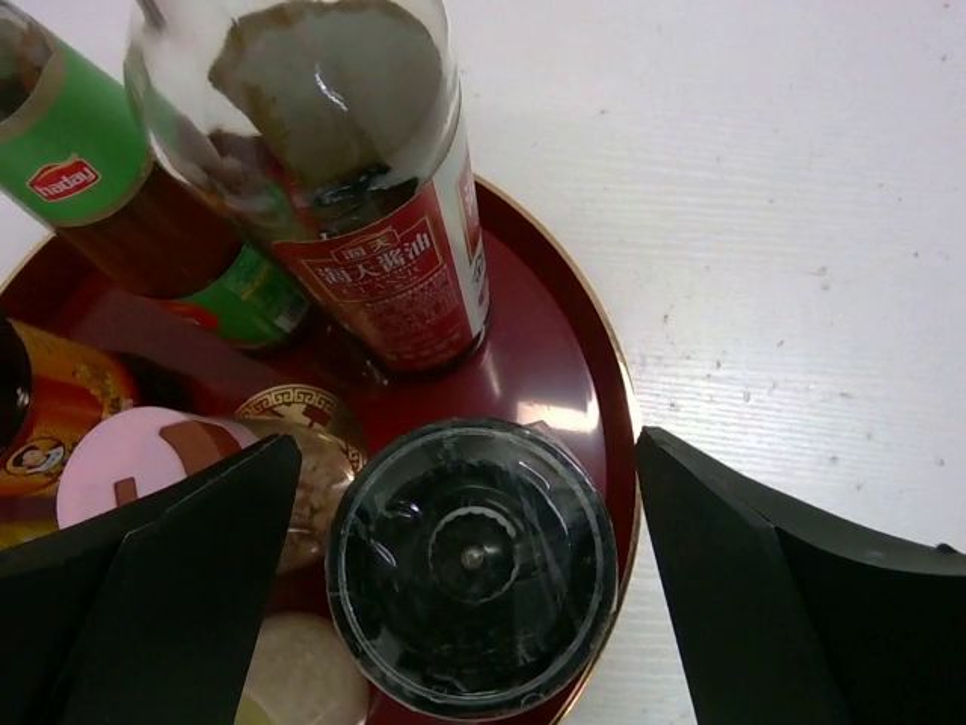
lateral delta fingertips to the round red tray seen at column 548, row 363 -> Right by 0.034 m.
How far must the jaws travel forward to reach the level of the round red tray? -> About 0.092 m.
